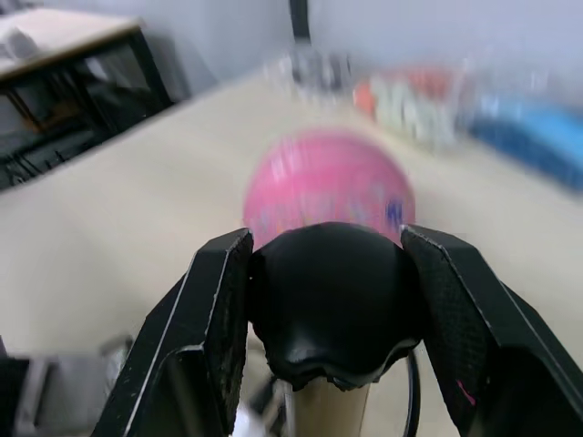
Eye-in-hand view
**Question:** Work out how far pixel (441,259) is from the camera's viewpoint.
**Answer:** It's about 7.3 centimetres away.

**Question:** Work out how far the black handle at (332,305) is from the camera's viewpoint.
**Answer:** It's about 7.5 centimetres away.

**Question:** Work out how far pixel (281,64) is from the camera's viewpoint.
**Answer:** It's about 78.4 centimetres away.

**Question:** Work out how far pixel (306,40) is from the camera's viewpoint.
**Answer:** It's about 101.5 centimetres away.

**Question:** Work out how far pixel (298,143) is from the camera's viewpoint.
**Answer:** It's about 34.5 centimetres away.

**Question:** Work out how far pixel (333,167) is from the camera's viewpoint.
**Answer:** It's about 31.8 centimetres away.

